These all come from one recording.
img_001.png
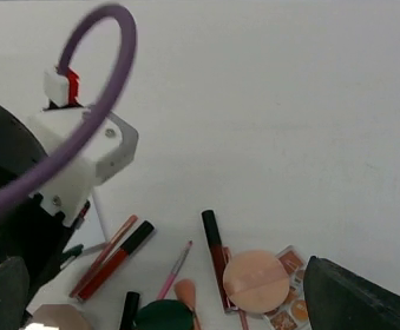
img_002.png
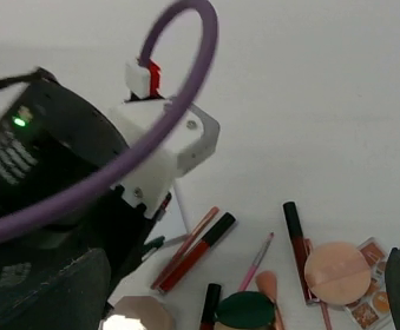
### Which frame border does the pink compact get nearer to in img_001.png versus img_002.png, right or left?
Left

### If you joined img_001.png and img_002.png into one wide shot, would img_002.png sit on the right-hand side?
No

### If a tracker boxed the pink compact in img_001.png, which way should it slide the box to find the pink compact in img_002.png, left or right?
Right

